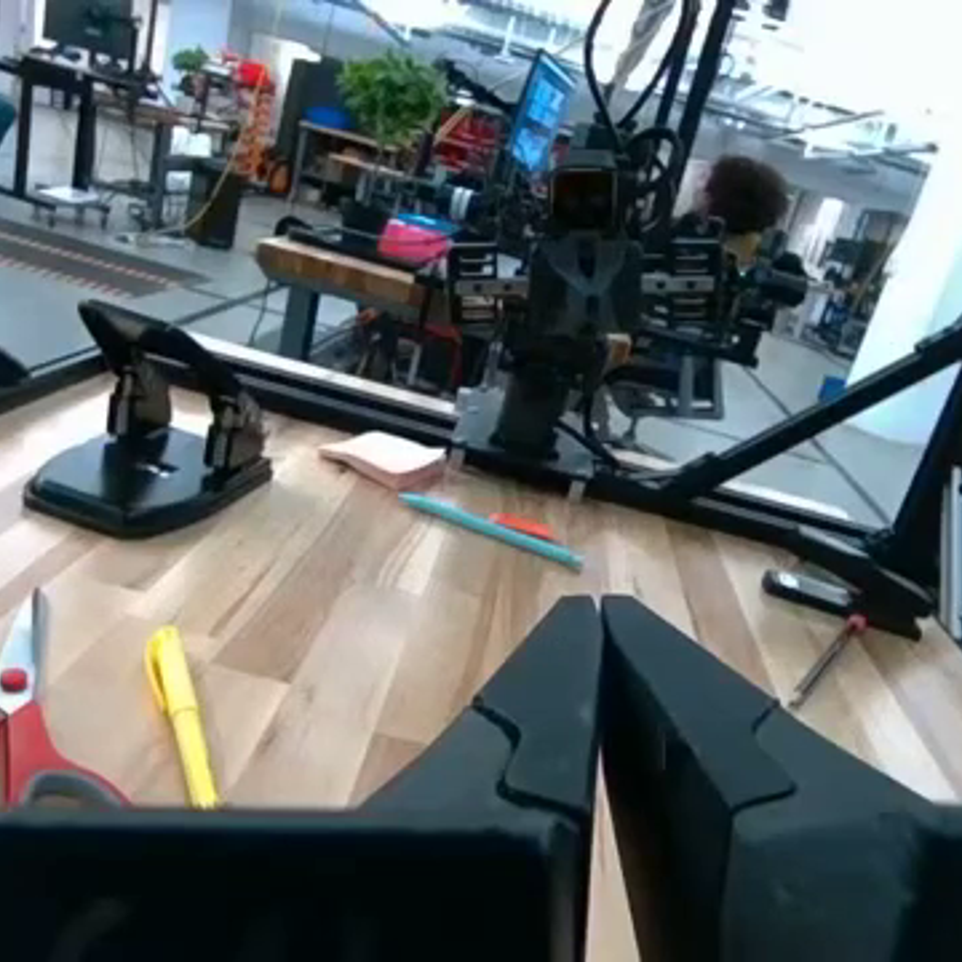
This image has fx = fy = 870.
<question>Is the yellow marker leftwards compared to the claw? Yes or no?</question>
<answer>Yes</answer>
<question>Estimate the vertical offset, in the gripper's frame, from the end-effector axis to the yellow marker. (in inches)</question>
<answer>Seen from the wrist camera, the yellow marker sits off the gripper axis vertically, at 5.8 in down.</answer>
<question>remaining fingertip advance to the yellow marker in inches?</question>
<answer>The yellow marker lies ahead of the gripper tips, along the gripper axis, by 9.2 in.</answer>
